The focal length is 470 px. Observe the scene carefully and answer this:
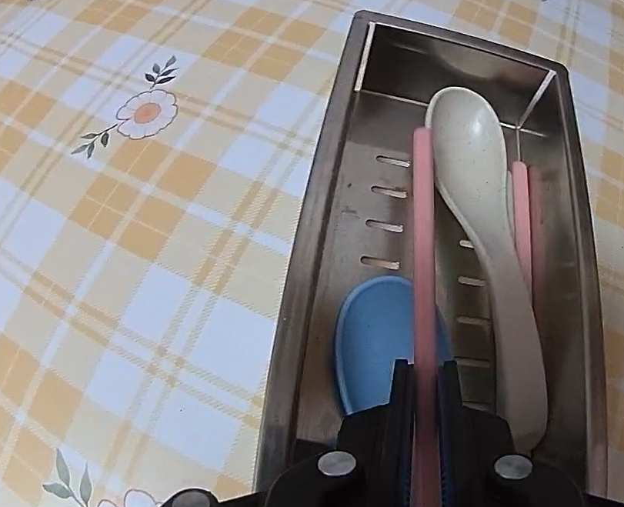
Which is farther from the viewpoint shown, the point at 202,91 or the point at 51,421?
the point at 202,91

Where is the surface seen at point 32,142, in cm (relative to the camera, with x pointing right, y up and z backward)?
(-14.3, 5.2, -20.2)

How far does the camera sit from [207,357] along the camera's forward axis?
0.16 m

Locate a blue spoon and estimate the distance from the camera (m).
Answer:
(376, 333), 0.146 m

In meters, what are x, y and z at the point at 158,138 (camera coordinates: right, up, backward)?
(-0.071, 0.051, -0.203)

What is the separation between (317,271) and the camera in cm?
13.2

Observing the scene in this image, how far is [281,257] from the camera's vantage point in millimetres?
177

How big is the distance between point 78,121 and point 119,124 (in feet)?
0.08

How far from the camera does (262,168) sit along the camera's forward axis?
196 mm

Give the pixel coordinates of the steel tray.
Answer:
(303, 233)

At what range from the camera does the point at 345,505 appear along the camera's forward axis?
0.246 ft

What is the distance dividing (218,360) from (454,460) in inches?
3.84

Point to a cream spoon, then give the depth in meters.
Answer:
(480, 202), 0.165 meters

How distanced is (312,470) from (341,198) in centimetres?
12.6

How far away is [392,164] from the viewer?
7.80 inches

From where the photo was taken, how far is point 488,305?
155 mm

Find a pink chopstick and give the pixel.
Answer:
(422, 279)

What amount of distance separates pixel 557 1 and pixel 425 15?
11.9 cm

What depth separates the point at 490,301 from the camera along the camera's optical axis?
0.492 feet

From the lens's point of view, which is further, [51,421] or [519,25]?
[519,25]
